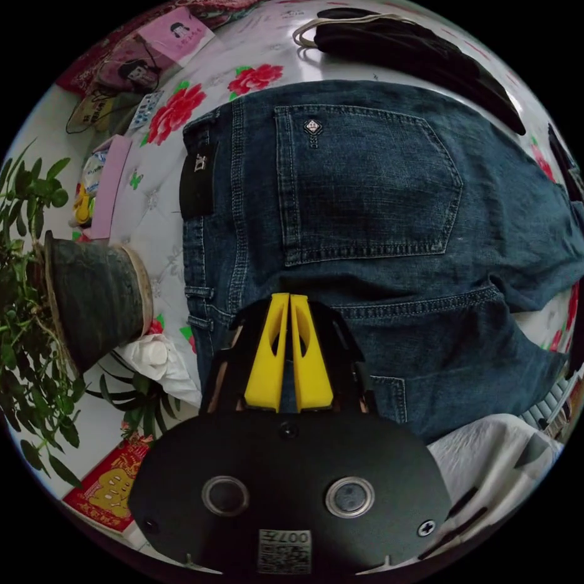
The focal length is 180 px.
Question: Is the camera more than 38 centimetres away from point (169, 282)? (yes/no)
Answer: no

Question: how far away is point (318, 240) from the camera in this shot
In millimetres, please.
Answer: ~136 millimetres

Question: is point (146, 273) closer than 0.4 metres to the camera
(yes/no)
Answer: yes

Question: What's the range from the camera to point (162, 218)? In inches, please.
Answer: ~6.9 inches

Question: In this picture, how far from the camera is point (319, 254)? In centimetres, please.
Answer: ~14.0 centimetres

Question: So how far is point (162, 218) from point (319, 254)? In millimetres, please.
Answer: ~199 millimetres

